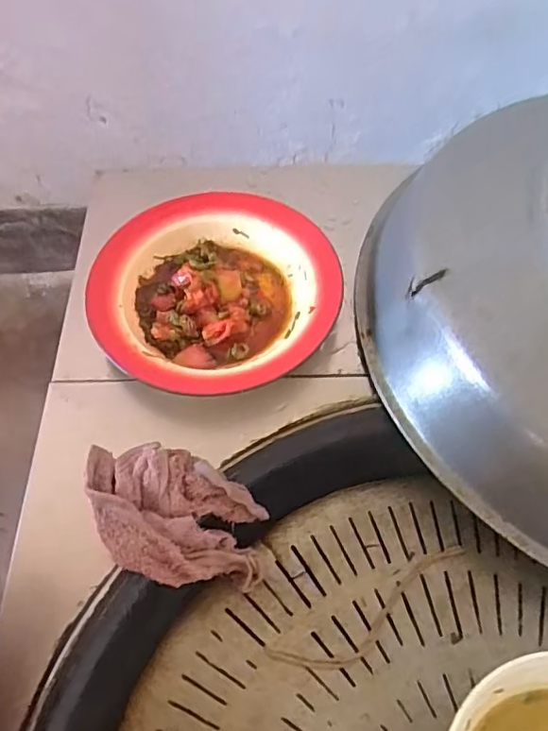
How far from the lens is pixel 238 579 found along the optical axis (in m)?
0.426

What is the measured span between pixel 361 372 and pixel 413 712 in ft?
0.871

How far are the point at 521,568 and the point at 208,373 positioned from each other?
0.302 m

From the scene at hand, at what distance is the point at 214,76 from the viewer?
3.520 ft

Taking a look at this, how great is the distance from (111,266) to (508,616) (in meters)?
0.462

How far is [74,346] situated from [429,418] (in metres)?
0.317

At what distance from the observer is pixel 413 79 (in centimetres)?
115.2

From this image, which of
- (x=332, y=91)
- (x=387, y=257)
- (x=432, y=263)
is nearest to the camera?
(x=432, y=263)

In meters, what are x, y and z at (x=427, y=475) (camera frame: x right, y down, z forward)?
(0.136, 0.097, 0.496)

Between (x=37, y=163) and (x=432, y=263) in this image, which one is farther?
(x=37, y=163)

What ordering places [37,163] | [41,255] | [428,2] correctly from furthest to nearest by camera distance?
[41,255], [37,163], [428,2]

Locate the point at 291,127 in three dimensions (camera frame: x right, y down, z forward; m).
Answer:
(0.038, -0.510, 1.204)

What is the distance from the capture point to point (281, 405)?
0.494m

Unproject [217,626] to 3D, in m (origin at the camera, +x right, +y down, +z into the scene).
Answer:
(-0.043, 0.198, 0.426)

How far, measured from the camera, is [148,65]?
1.058 m

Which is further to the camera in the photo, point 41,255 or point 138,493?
point 41,255

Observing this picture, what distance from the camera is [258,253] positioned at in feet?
1.910

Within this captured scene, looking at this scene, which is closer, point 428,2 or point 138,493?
point 138,493

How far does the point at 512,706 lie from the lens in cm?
34.5

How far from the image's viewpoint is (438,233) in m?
0.490

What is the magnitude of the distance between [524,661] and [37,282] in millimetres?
1421

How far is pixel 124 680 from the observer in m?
0.418

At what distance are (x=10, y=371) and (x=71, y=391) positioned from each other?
92.5cm
